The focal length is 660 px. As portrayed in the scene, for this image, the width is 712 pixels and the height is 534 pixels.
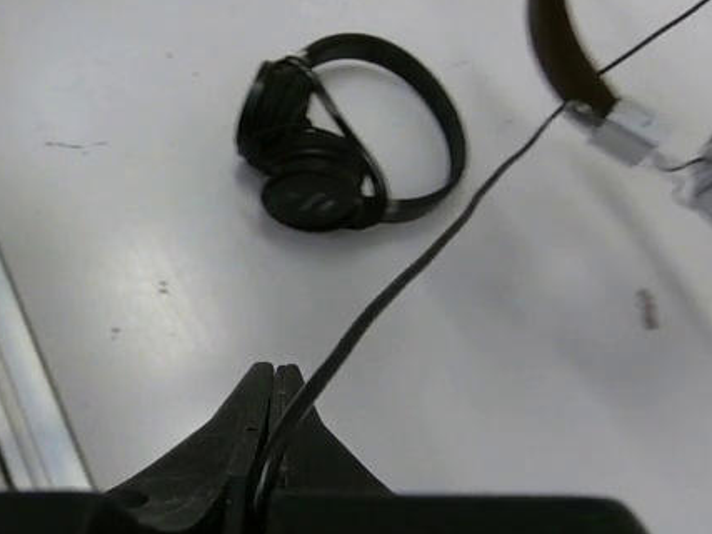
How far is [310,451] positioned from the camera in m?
0.091

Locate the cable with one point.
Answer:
(414, 269)

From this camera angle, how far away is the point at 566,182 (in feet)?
1.686

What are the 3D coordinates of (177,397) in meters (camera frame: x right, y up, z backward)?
(-0.108, -0.079, -0.384)

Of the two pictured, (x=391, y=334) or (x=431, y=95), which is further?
(x=431, y=95)

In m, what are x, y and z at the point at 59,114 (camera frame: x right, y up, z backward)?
(-0.209, 0.108, -0.448)

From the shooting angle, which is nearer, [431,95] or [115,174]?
[115,174]

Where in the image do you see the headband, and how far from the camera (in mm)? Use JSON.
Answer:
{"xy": [561, 15], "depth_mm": 314}

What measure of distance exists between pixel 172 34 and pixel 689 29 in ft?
1.493

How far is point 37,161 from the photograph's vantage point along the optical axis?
0.429m

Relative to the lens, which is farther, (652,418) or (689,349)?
(689,349)

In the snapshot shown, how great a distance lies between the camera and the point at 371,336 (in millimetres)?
427

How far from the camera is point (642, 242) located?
0.505 metres

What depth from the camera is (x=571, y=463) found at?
42.1 cm

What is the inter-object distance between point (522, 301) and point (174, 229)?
24.3 cm

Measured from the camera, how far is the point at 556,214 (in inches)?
19.67

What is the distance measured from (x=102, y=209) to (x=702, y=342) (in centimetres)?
42.6

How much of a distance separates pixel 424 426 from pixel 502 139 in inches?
9.28

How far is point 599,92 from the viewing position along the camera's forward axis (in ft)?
1.022
